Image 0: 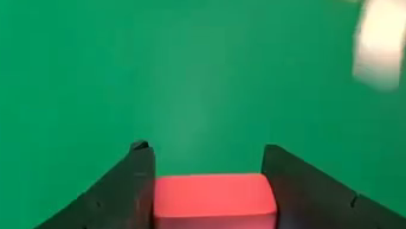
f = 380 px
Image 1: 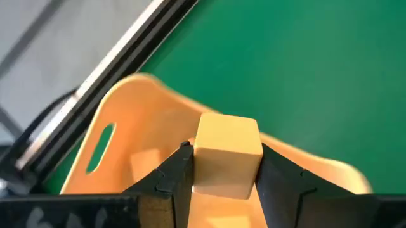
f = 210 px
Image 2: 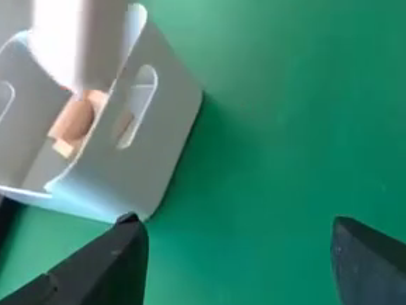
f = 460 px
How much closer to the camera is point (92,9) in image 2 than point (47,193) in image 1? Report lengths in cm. 8.7 cm
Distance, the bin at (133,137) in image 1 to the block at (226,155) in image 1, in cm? 14.0 cm
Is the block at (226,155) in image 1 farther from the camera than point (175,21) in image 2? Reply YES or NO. NO
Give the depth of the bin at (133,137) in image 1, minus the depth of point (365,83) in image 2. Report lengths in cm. -7.2 cm
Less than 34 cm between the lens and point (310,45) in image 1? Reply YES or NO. YES
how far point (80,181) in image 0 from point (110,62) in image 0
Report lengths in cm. 8.0 cm
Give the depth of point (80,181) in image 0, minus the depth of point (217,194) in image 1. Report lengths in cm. 14.2 cm
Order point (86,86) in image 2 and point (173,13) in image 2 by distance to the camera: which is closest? point (86,86) in image 2
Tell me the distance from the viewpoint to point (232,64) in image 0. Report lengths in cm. 27.4 cm
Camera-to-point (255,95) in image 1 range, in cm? 22.1 cm
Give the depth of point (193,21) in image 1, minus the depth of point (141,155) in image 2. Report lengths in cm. -6.0 cm
